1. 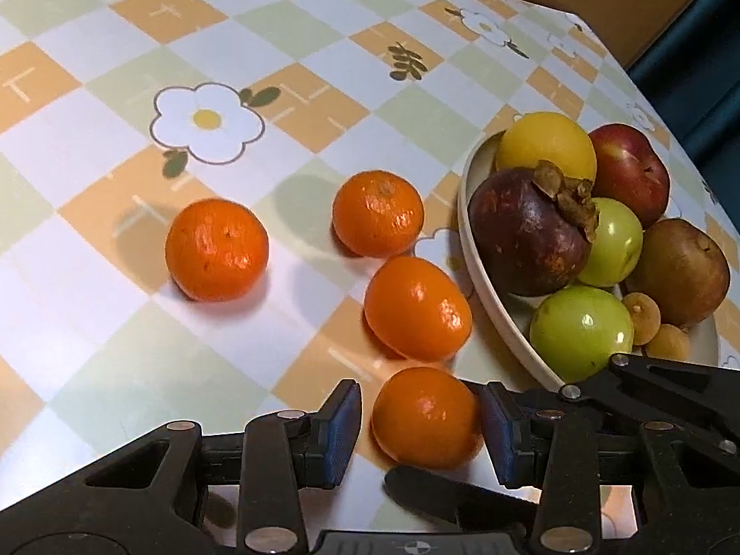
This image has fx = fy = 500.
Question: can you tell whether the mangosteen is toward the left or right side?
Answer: right

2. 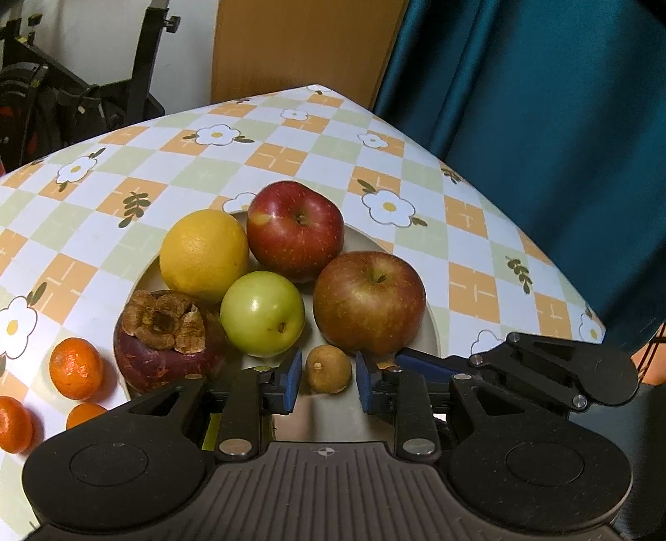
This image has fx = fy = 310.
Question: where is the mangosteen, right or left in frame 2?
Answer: left

